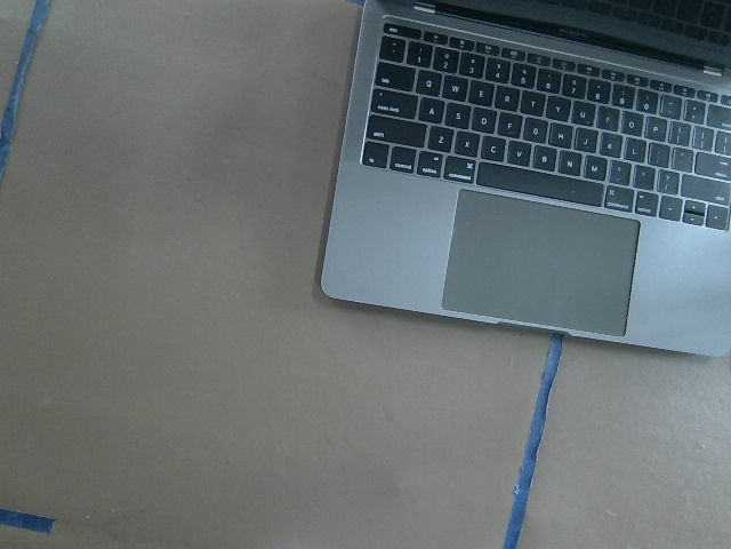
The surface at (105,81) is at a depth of 35 centimetres.
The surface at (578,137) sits 38 centimetres from the camera.
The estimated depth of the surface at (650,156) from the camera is 39 centimetres.
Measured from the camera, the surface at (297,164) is 37 centimetres away.
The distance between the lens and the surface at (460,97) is 37 centimetres.
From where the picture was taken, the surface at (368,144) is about 37 centimetres away.
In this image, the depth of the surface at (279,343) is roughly 36 centimetres.
